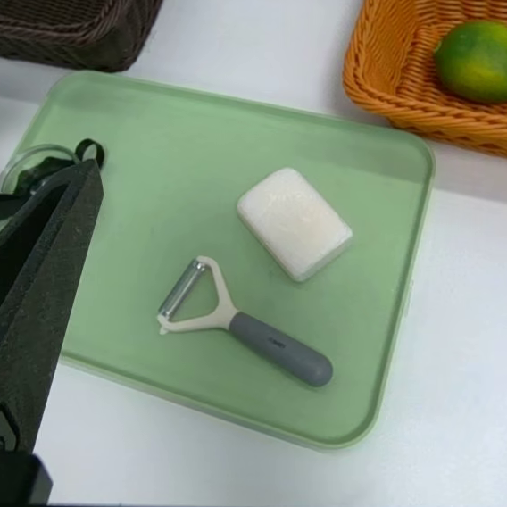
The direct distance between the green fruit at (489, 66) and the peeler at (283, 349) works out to 27.2 centimetres.
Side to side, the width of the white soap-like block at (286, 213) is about 6.1 centimetres.
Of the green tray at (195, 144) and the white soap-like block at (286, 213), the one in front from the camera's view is the white soap-like block.
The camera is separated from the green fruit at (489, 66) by 45.6 centimetres.
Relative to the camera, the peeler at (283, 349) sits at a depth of 42.4 centimetres.
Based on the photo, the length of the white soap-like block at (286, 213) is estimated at 8.9 centimetres.
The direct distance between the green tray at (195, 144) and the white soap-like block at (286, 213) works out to 12.7 centimetres.
